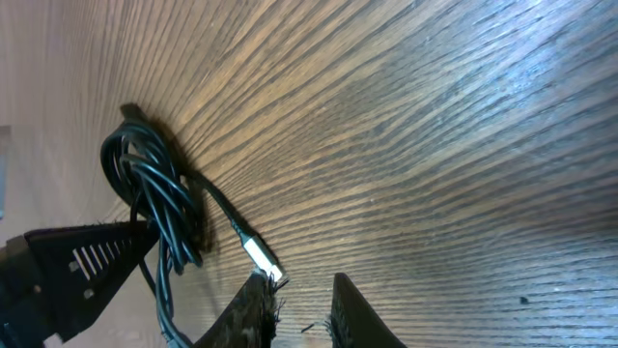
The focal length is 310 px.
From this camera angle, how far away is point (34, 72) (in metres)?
0.453

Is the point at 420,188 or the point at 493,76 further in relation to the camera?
the point at 420,188

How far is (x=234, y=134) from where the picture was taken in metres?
0.176

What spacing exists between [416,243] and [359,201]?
0.027 meters

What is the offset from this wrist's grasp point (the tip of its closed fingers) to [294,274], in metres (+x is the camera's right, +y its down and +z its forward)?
(-0.006, 0.022, 0.079)

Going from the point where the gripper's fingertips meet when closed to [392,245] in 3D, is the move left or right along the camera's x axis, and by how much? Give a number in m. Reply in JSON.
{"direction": "right", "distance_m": 0.035}

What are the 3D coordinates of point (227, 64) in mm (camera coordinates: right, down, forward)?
(-41, -56, 163)

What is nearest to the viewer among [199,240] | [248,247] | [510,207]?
[510,207]

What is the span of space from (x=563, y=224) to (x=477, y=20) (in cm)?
6.2

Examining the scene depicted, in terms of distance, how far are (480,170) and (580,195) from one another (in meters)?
0.025

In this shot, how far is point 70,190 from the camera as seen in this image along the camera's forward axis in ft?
1.671

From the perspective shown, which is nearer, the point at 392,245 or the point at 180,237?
the point at 392,245

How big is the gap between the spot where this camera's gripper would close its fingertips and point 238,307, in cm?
3.0

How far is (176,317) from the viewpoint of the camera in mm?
327

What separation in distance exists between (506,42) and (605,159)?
3.9 cm

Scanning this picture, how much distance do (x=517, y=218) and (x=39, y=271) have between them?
0.234 m

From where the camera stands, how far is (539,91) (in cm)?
8.3

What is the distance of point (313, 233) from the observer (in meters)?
0.155

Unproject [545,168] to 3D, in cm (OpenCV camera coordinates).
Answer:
(6.7, -0.1, 8.7)

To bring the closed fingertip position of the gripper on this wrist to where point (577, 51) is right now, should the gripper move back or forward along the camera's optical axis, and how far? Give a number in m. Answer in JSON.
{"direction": "back", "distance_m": 0.019}

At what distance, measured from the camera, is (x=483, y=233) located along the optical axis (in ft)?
0.335

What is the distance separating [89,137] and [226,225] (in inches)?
10.32

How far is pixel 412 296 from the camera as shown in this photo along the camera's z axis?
127 millimetres

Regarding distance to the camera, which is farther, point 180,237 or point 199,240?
point 199,240

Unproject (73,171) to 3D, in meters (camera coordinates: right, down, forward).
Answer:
(-0.343, -0.001, 0.459)

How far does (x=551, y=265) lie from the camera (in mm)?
92

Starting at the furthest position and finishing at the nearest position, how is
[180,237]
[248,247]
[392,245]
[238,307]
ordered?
[180,237]
[248,247]
[392,245]
[238,307]
